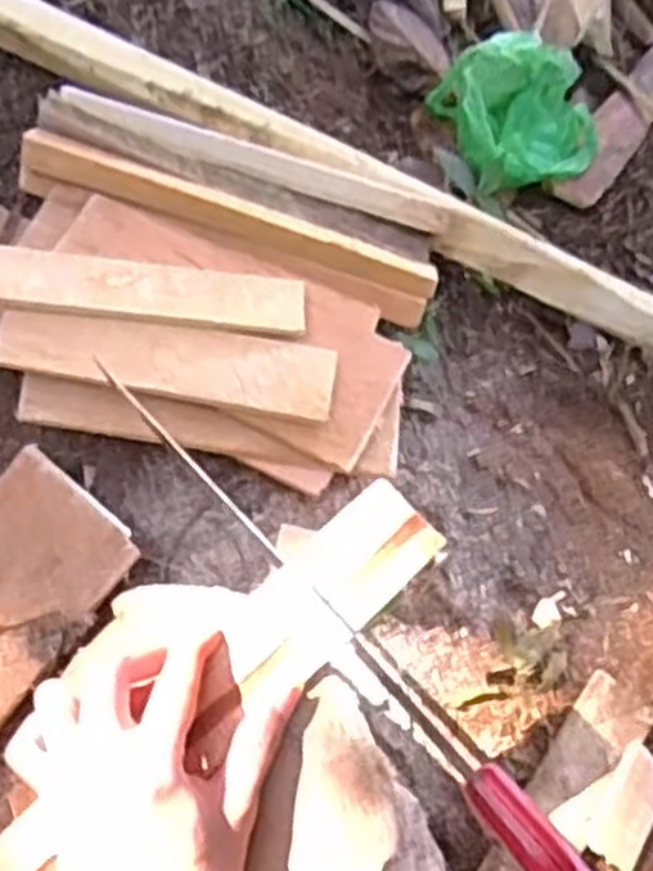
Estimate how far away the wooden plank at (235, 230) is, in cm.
69.6
